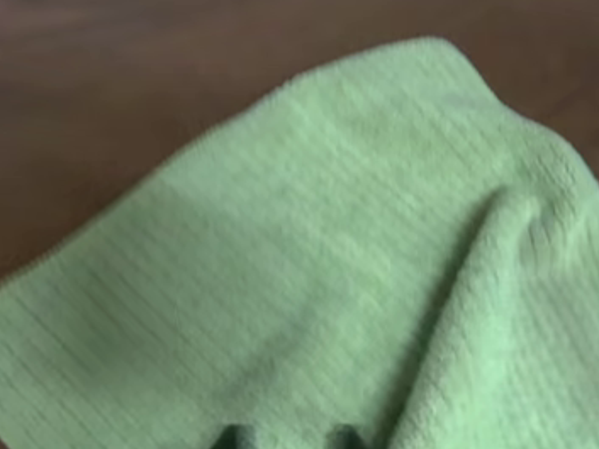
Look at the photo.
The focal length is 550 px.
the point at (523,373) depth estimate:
26.1 cm
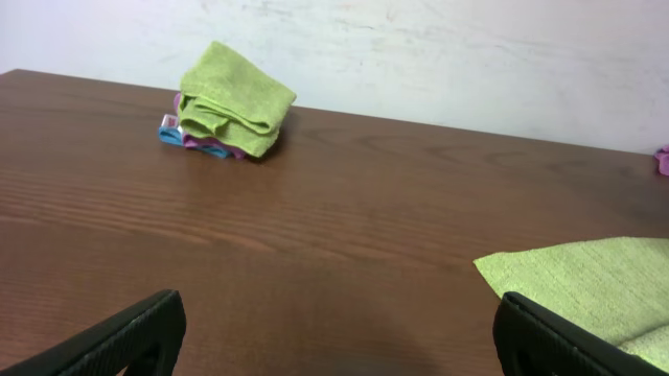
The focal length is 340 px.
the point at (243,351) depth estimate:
24.2 cm
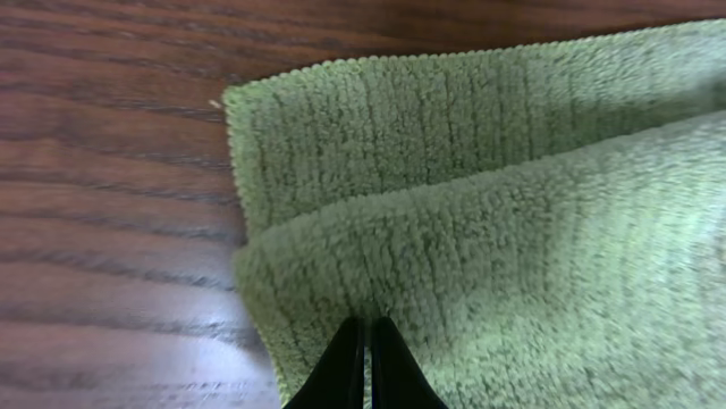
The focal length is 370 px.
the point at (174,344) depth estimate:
10.4 cm
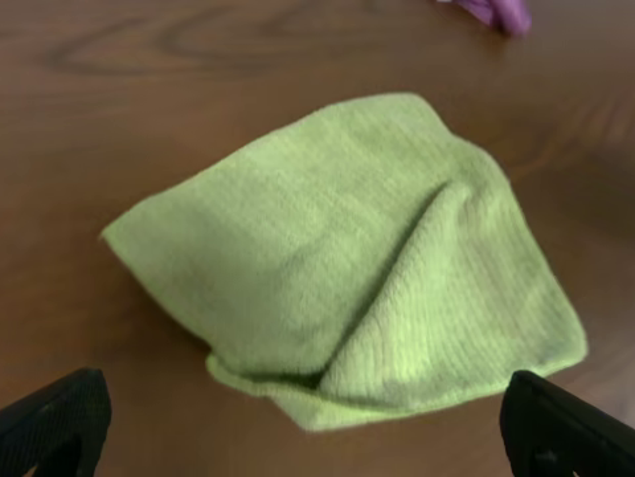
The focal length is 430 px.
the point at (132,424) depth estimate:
22.6 cm
